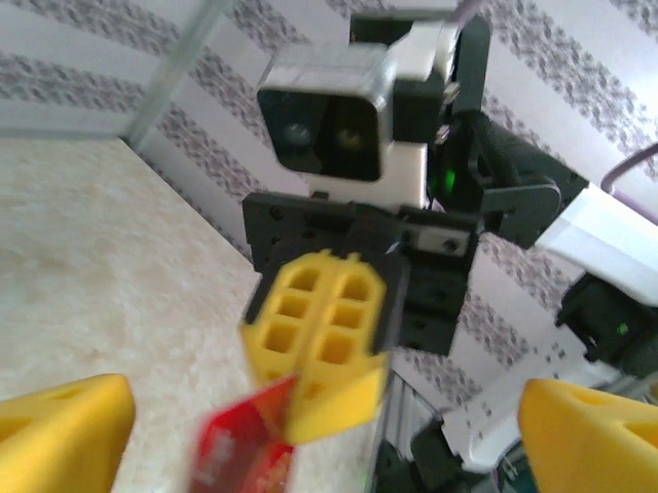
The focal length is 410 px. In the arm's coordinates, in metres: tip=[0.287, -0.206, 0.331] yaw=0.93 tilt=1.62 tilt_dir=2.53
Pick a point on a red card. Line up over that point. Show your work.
Red card: at (243, 448)
Spot straight below the gripper: (245, 473)
Error right in the picture ≈ -0.004 m
Error up in the picture ≈ 0.005 m
Picture right, in the arm's axes = (cos(yaw), sin(yaw)) = (cos(0.93), sin(0.93)) = (0.598, 0.802)
Picture up, in the arm's axes = (-sin(yaw), cos(yaw)) = (-0.802, 0.598)
Move = error right × picture right + error up × picture up = -0.004 × (0.598, 0.802) + 0.005 × (-0.802, 0.598) = (-0.006, 0.000) m
Goal = tip + move = (0.287, -0.206) + (-0.006, 0.000) = (0.281, -0.206) m
Distance to move = √((-0.006)² + 0.000²) = 0.006 m
Lined up before moving (within 0.02 m)? 0.006 < 0.02, so yes
